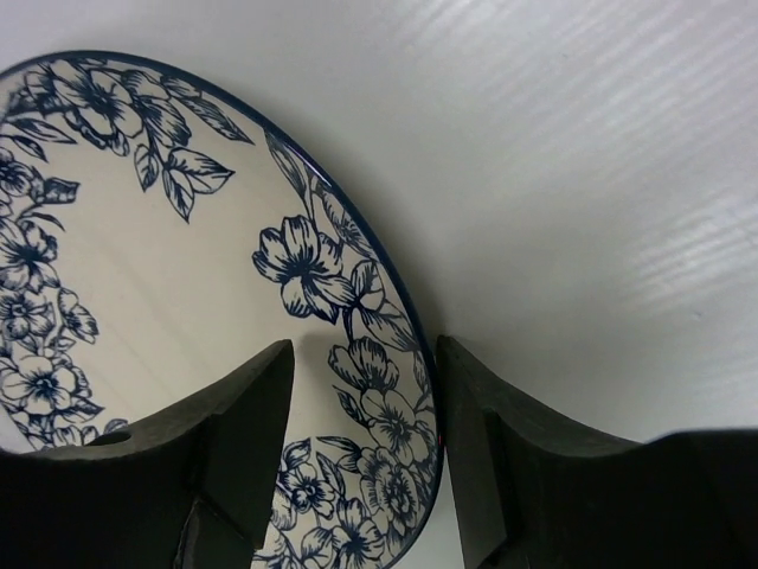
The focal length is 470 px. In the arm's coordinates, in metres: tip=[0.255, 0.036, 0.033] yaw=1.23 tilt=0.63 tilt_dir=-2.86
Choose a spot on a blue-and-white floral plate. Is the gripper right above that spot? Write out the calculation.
Blue-and-white floral plate: at (174, 237)
Spot straight below the gripper: (364, 348)
Error right in the picture: about -0.062 m
Error up in the picture: about 0.033 m
Picture right, in the arm's axes = (cos(yaw), sin(yaw)) = (cos(1.23), sin(1.23)) = (0.334, 0.942)
Picture up, in the arm's axes = (-sin(yaw), cos(yaw)) = (-0.942, 0.334)
Move = error right * picture right + error up * picture up = -0.062 * (0.334, 0.942) + 0.033 * (-0.942, 0.334) = (-0.052, -0.047) m
Goal = tip + move = (0.255, 0.036) + (-0.052, -0.047) = (0.203, -0.011) m
Length of the move = sqrt((-0.052)^2 + (-0.047)^2) = 0.070 m
Lined up (within 0.02 m)? 0.070 >= 0.02, so no
